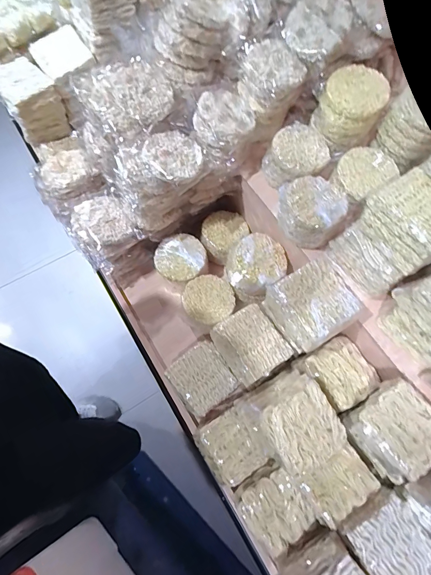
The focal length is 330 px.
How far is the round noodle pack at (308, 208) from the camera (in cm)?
63.2
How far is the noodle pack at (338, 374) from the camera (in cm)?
62.0
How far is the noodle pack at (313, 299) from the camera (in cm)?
60.7
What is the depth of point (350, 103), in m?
0.605
